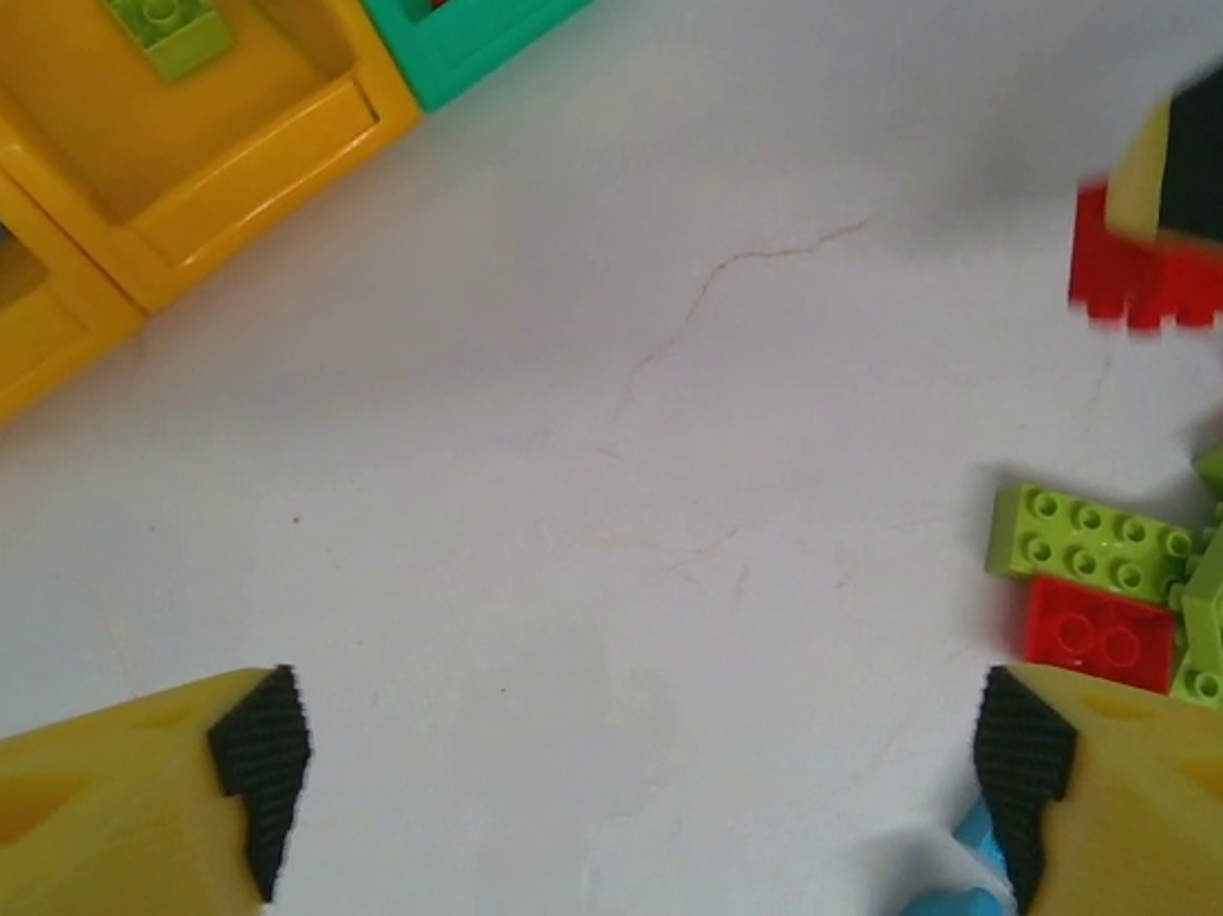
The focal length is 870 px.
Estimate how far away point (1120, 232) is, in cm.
23.6
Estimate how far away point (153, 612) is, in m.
0.290
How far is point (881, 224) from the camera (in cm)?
35.3
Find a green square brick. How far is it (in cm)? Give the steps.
Position in the image: (1054, 533)
Endpoints: (994, 525), (1187, 561)
Apparent size = √((1187 − 994)² + (561 − 525)²) = 196 px
Physical size ≈ 6.6 cm
Distance from the camera = focal length × physical size / apparent size = 870 × 6.6 / 196 = 29.3 cm
